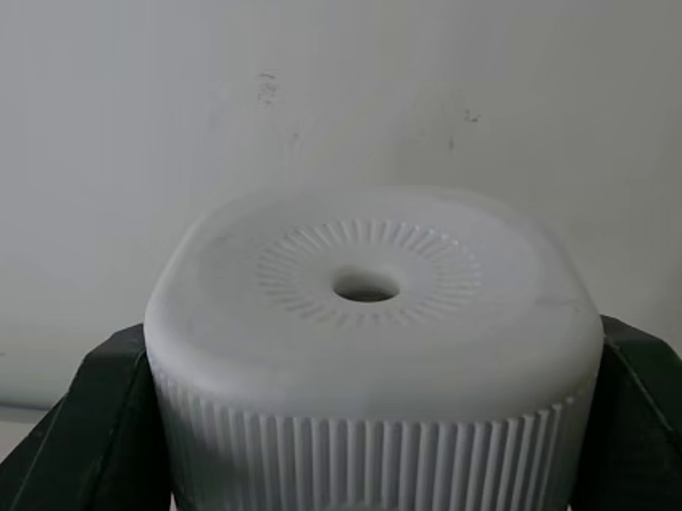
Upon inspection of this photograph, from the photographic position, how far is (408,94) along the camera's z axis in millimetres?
188

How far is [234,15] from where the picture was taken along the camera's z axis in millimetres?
169

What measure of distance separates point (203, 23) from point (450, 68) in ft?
0.231

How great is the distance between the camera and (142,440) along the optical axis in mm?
72

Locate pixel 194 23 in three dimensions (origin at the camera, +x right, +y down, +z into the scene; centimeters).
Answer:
(-4.0, -6.3, 16.9)

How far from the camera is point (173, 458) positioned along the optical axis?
0.255ft

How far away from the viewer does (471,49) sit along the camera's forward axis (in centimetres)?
18.1

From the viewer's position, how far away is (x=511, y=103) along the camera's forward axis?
0.631 ft

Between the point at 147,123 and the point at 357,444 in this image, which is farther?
the point at 147,123

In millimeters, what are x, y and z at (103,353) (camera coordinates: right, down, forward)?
(-29, 12, 77)

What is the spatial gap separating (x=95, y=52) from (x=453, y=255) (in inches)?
5.10

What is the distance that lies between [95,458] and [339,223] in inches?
1.93

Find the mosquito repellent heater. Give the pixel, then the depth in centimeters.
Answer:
(368,360), 6.6 centimeters

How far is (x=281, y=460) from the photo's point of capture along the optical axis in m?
0.065

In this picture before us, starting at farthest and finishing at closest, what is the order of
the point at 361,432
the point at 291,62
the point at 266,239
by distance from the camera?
the point at 291,62 → the point at 266,239 → the point at 361,432

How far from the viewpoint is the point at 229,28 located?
0.561ft

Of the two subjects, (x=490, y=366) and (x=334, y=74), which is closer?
(x=490, y=366)

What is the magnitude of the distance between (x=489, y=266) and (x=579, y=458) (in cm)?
2.8
